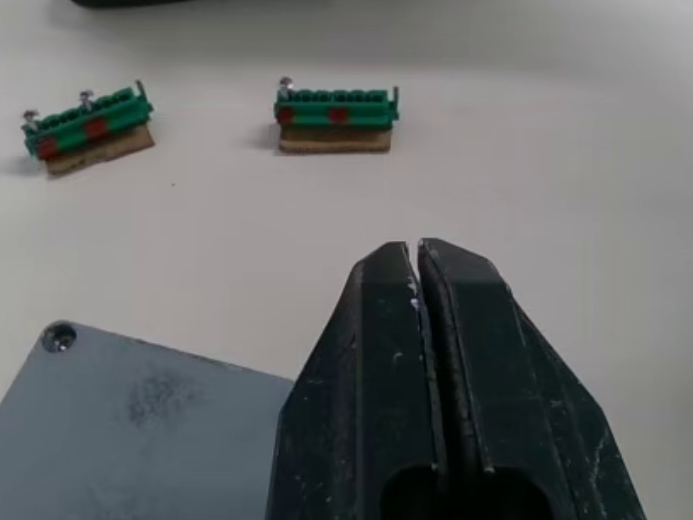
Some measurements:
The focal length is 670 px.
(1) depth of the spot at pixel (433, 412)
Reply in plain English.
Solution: The distance from the camera to the spot at pixel (433, 412) is 66 mm.
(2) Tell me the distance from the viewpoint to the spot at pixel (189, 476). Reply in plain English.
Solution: As far as I can tell, the spot at pixel (189, 476) is 138 mm from the camera.
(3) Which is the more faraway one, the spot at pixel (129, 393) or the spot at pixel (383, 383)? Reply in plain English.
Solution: Between the spot at pixel (129, 393) and the spot at pixel (383, 383), the object deeper in the scene is the spot at pixel (129, 393).
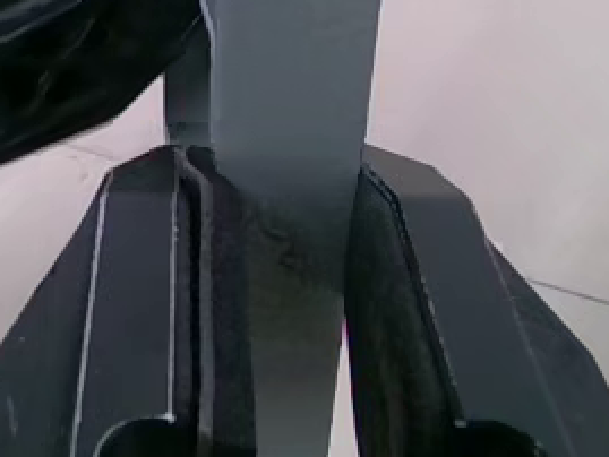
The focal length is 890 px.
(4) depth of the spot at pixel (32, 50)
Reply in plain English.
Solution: The distance from the camera to the spot at pixel (32, 50) is 126 mm.
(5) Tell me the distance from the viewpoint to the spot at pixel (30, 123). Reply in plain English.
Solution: As far as I can tell, the spot at pixel (30, 123) is 133 mm from the camera.
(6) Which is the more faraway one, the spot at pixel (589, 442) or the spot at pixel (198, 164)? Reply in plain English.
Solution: Between the spot at pixel (589, 442) and the spot at pixel (198, 164), the object deeper in the scene is the spot at pixel (198, 164).
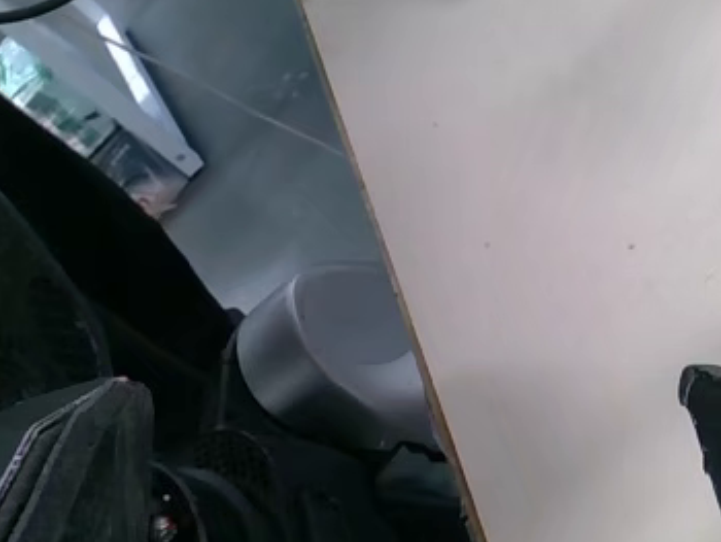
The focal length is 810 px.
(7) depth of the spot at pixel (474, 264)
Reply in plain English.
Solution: The distance from the camera to the spot at pixel (474, 264) is 190 mm.
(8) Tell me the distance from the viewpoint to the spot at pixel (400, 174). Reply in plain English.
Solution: As far as I can tell, the spot at pixel (400, 174) is 218 mm from the camera.
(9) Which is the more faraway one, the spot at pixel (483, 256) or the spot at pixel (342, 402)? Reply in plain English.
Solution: Between the spot at pixel (483, 256) and the spot at pixel (342, 402), the object deeper in the scene is the spot at pixel (342, 402).
